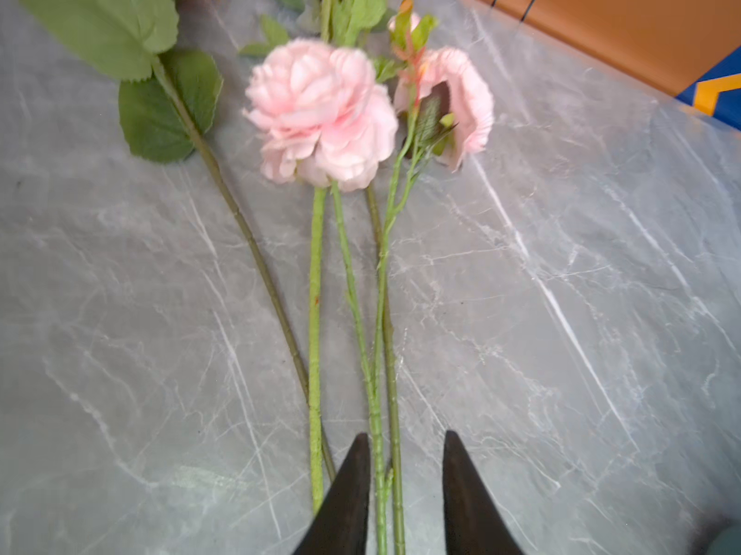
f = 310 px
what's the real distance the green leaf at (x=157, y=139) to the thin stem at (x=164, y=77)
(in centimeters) approx. 3 centimeters
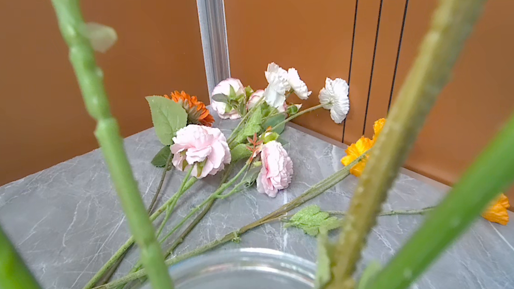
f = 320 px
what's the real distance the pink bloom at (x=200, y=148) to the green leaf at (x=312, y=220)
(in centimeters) approx. 16 centimeters
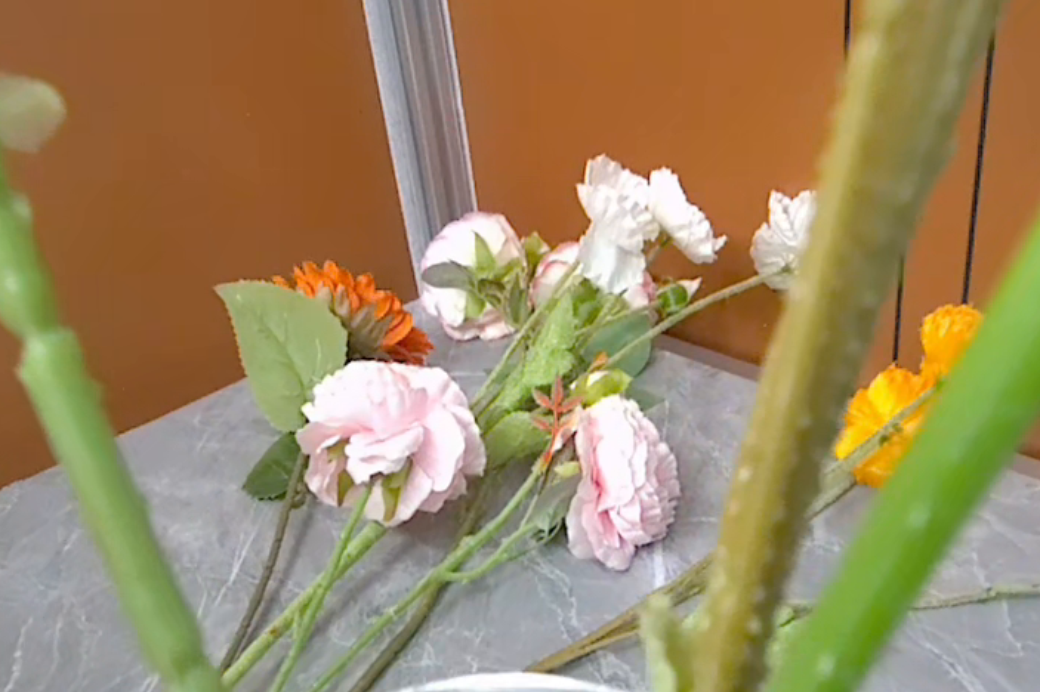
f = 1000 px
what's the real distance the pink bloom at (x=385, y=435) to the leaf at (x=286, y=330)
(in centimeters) approx. 16 centimeters
